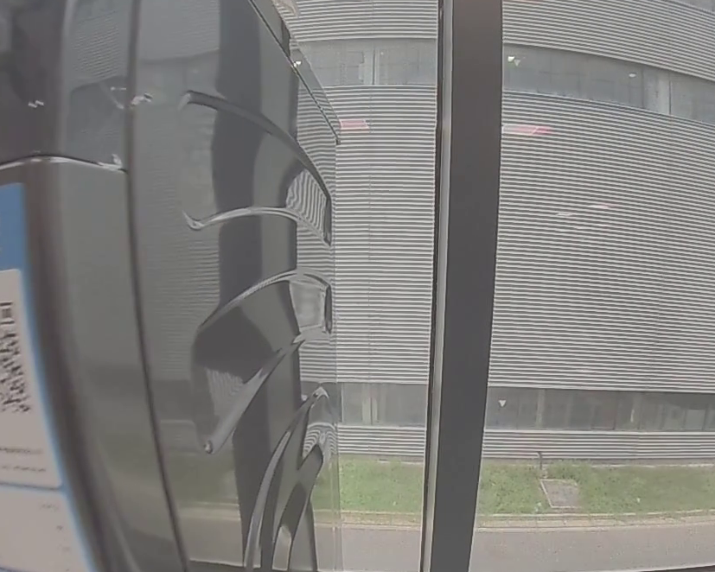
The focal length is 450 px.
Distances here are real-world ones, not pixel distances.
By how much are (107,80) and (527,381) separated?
0.746 meters

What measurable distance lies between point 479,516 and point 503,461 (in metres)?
0.124

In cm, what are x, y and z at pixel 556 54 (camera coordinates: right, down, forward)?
(31.2, -39.7, 68.8)

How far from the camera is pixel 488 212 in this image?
56.6 cm

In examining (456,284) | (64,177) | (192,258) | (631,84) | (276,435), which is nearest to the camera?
(64,177)

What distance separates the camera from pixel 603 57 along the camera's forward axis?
0.678 metres

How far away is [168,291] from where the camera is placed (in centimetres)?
13.4

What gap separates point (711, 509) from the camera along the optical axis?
692 millimetres

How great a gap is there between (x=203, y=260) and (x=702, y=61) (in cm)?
91.2

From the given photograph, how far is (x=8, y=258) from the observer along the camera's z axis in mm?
86

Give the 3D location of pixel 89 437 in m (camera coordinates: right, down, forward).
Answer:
(-0.064, 0.032, 0.094)

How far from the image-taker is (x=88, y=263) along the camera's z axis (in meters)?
0.098

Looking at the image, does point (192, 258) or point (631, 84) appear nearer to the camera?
point (192, 258)

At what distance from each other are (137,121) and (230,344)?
0.096 metres

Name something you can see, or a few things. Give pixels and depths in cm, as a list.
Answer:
- machine [35, 346]: 8.8 cm

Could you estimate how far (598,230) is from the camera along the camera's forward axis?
698 millimetres

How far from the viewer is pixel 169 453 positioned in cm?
12.5

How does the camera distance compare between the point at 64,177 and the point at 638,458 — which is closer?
the point at 64,177
